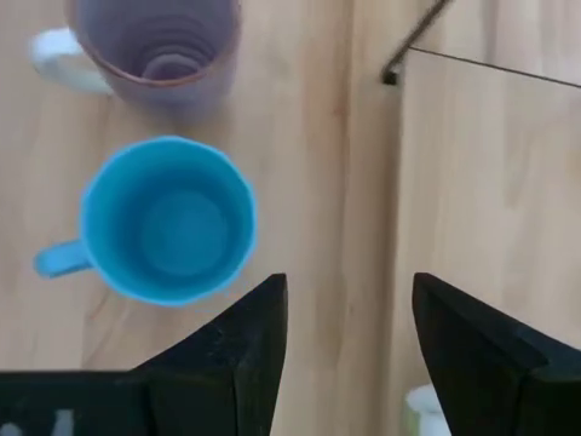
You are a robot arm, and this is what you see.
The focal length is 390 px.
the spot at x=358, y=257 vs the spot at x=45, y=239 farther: the spot at x=358, y=257
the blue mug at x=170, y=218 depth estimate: 29.5 centimetres
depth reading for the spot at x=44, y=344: 27.1 centimetres
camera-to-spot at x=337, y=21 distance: 34.0 centimetres
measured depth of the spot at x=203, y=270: 29.3 centimetres
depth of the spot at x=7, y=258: 27.3 centimetres
